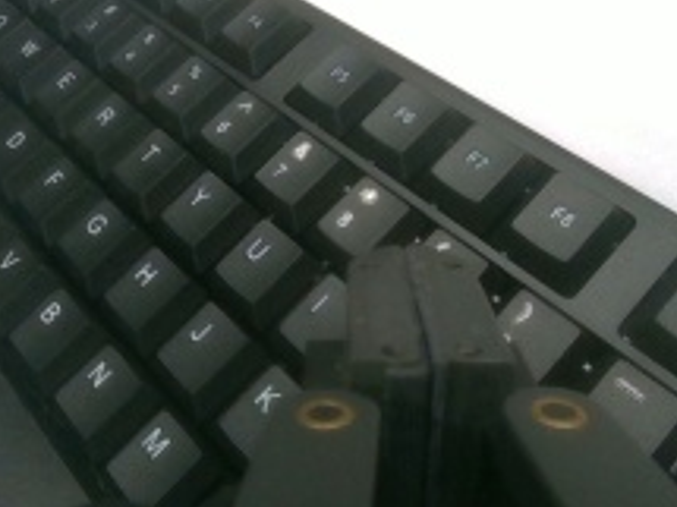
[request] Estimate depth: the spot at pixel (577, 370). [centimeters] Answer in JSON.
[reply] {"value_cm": 10.8}
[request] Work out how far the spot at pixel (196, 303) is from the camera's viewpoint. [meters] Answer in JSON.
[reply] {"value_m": 0.131}
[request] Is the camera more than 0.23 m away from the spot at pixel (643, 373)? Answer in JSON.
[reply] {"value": false}
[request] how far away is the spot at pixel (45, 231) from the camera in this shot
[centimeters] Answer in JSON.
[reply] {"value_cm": 14.9}
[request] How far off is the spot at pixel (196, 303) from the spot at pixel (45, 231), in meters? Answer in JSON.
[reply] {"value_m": 0.044}
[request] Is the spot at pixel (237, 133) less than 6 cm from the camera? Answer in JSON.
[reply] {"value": false}
